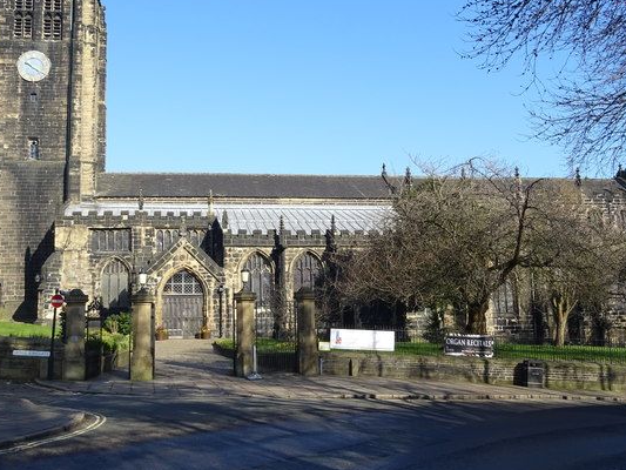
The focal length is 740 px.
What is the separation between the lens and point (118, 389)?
764 inches

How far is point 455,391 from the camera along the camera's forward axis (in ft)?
67.3

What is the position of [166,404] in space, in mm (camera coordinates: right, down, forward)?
(-3190, 3678, 16107)

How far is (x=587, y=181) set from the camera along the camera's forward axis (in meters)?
60.8

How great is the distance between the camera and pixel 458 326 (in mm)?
39178

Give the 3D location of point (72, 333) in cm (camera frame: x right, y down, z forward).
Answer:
(-688, 280, 2102)

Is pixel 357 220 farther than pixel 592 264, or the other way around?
pixel 357 220

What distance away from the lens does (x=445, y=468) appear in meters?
10.0

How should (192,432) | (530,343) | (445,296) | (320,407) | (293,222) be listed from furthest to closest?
1. (293,222)
2. (530,343)
3. (445,296)
4. (320,407)
5. (192,432)

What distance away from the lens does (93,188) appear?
50.6 meters

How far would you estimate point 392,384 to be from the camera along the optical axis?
70.0ft

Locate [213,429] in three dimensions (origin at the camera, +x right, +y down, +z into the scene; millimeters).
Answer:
(-1687, 3272, 12556)

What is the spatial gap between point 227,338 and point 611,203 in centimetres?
2954

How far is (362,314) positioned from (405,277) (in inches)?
617

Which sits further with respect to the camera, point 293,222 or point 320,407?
point 293,222

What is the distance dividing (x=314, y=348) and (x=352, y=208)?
105ft

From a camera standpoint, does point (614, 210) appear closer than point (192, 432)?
No

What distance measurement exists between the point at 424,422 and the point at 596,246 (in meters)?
16.1

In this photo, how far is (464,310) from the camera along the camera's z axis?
110 ft

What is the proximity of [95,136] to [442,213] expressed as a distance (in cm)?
3363

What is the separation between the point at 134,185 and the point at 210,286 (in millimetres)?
14855

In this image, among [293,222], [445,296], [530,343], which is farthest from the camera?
[293,222]

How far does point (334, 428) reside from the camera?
13146 millimetres
